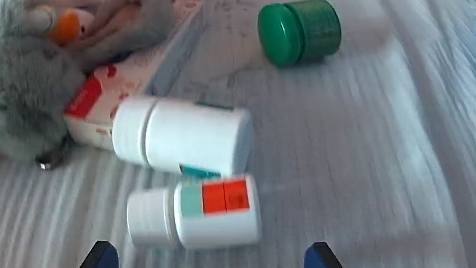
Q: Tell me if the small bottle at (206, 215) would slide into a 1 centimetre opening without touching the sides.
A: No
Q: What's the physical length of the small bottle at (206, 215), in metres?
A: 0.05 metres
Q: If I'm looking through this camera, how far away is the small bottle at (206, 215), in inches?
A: 4 inches
